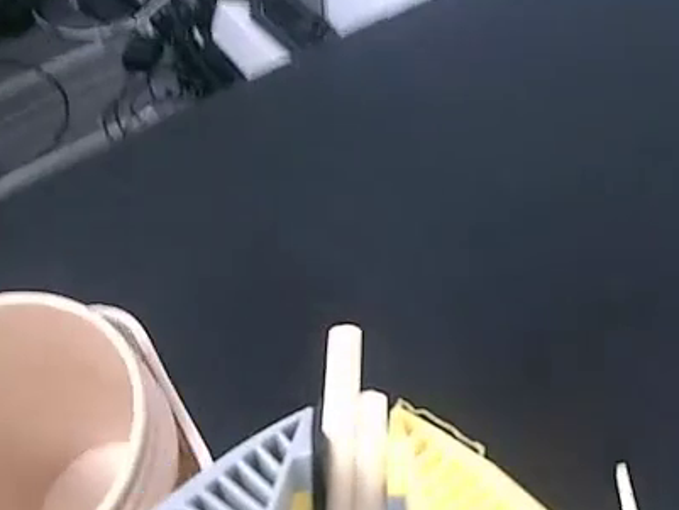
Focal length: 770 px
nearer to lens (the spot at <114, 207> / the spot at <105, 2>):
the spot at <114, 207>
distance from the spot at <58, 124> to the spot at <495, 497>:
144.6 cm
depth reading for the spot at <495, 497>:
10.3 cm
